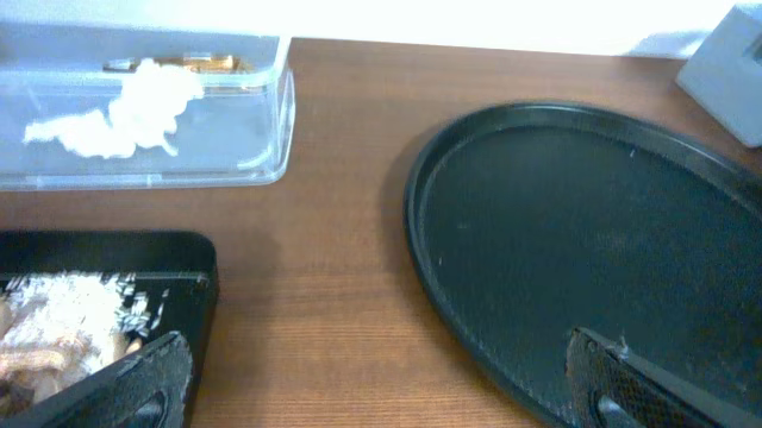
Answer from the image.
- Could you tell me how far to the left or right the black tray located at (584, 221) is from the fingers?
- 7.2 inches right
